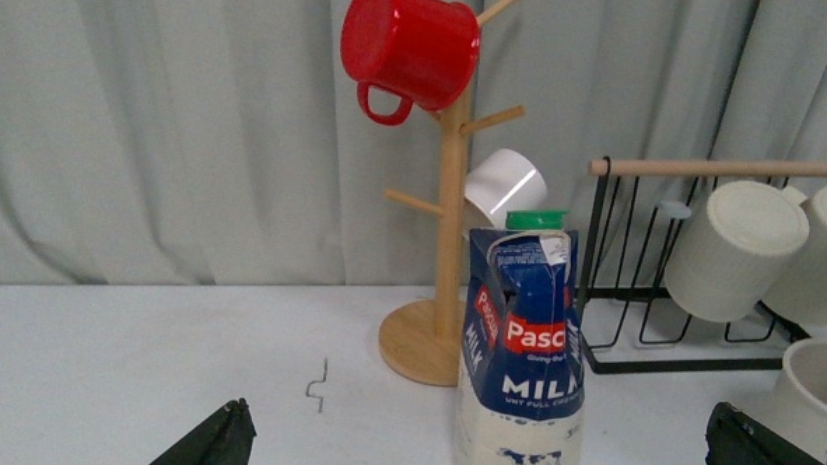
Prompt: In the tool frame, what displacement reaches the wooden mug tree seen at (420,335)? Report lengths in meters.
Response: left 0.007 m, down 0.234 m, forward 0.359 m

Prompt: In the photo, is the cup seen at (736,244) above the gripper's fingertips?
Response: yep

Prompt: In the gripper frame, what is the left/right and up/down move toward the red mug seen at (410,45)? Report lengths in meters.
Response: left 0.013 m, up 0.027 m

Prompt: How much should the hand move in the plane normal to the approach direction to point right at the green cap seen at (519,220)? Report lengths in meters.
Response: right 0.045 m, down 0.047 m

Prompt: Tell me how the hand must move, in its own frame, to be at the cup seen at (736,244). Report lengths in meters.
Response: right 0.227 m, down 0.108 m, forward 0.295 m

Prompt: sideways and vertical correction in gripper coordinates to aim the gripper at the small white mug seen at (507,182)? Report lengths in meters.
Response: right 0.066 m, down 0.089 m

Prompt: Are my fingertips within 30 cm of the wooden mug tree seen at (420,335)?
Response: nope

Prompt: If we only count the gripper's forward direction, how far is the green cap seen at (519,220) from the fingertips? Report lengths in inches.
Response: approx. 7.7 in

